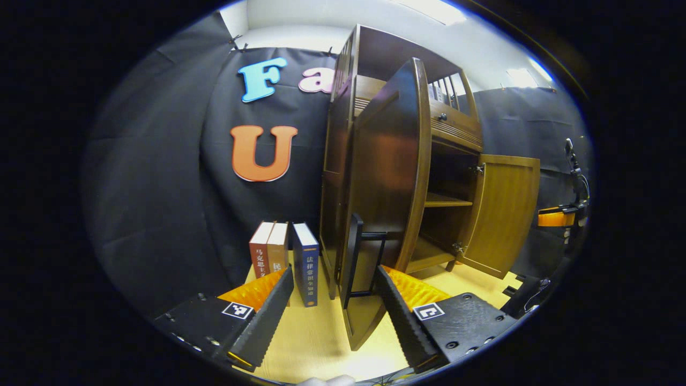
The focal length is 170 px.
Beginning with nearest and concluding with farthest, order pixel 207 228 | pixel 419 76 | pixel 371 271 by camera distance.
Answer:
pixel 419 76 < pixel 371 271 < pixel 207 228

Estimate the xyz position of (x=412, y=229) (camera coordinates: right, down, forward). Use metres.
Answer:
(0.057, 0.031, 0.125)

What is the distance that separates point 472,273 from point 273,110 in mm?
1273

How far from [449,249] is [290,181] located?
2.585 feet

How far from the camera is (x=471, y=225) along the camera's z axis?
0.509 m

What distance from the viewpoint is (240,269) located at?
0.726 m

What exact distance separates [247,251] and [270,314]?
0.809 metres

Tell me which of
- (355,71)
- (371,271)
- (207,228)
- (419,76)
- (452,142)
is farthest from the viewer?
(207,228)

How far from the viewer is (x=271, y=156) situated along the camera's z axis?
69.9 centimetres

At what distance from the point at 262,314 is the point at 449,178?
0.795 m

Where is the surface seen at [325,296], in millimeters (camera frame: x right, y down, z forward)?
(-48, 353, 441)

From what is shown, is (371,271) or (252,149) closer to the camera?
(371,271)

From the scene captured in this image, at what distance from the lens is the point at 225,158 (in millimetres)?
621

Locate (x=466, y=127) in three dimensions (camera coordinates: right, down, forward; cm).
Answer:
(43.2, -26.6, 42.7)

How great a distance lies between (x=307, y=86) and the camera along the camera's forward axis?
0.675 m

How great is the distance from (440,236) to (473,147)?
1.520ft

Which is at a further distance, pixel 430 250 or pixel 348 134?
pixel 430 250

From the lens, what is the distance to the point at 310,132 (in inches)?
28.73

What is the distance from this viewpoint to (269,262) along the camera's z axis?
33.1 cm

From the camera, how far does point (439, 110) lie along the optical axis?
1.292ft

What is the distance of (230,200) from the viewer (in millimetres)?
662

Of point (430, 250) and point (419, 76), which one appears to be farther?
point (430, 250)

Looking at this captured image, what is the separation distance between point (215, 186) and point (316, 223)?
52.4cm
